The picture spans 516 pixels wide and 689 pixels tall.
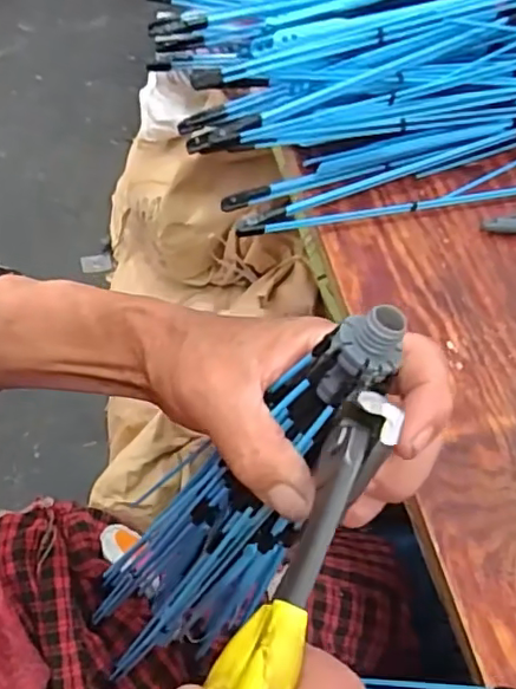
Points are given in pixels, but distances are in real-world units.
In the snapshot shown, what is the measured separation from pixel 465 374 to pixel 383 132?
0.178 m

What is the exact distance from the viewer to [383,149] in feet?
1.567

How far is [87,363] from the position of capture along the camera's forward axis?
1.054 ft

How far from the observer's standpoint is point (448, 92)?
0.471 metres

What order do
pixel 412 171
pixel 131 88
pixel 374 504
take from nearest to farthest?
pixel 374 504
pixel 412 171
pixel 131 88

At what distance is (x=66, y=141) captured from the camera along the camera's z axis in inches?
66.00

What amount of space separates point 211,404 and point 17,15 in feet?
6.667

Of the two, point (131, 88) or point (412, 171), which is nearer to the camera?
point (412, 171)

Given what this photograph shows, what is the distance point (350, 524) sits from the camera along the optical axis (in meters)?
0.263

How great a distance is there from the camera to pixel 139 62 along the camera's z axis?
1.795m

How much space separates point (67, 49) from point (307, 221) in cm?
165.5

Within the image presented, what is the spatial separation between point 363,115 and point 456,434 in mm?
227

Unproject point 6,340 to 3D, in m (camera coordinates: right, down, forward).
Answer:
(-0.127, -0.001, 0.331)

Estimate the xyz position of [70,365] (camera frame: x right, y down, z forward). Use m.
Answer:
(-0.094, 0.012, 0.326)

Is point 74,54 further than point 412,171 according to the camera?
Yes

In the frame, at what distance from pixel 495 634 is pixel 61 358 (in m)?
0.255

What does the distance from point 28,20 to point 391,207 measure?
1.810 meters

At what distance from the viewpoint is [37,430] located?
1.180 m

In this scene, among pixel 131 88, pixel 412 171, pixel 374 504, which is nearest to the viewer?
pixel 374 504

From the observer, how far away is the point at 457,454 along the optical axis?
37.3 centimetres

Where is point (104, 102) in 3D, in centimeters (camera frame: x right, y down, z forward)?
(-38.0, -58.0, 169.9)

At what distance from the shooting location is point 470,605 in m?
0.326
